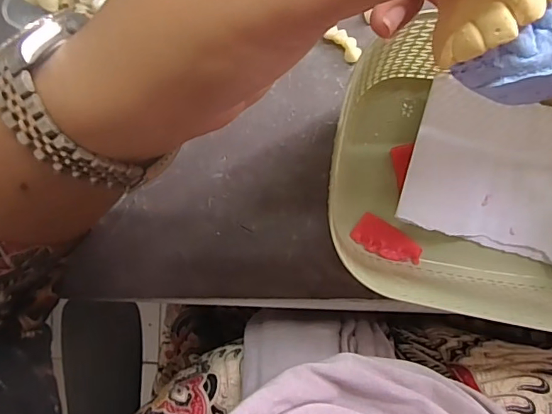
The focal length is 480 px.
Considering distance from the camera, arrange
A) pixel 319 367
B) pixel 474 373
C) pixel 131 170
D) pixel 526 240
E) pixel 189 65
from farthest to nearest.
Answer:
pixel 526 240
pixel 474 373
pixel 319 367
pixel 131 170
pixel 189 65

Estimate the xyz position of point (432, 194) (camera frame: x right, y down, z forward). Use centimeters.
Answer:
(8.5, -0.7, 25.7)

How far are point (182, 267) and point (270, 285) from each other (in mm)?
53

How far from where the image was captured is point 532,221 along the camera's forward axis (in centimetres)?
26.4

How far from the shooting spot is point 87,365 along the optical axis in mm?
416

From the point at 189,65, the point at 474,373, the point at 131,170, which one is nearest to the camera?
the point at 189,65

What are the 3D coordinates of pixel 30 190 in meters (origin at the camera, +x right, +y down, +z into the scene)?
(-0.083, -0.006, 0.160)

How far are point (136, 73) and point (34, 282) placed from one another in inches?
5.38

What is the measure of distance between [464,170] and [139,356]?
0.311 metres

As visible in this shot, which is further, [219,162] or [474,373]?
[219,162]

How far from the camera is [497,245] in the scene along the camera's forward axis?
0.871ft

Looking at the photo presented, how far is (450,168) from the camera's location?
0.259 meters

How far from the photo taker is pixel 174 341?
0.485m

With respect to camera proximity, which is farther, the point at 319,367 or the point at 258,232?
the point at 258,232

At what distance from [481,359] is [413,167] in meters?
0.104

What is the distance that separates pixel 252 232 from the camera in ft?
0.913

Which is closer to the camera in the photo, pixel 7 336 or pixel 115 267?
pixel 7 336

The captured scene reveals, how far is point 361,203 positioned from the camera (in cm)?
27.1

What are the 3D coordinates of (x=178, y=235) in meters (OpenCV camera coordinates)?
(-0.058, 0.017, 0.280)

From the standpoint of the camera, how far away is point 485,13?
118mm

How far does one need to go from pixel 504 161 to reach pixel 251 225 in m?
0.146

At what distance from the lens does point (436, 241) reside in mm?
268

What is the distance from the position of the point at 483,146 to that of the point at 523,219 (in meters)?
0.046
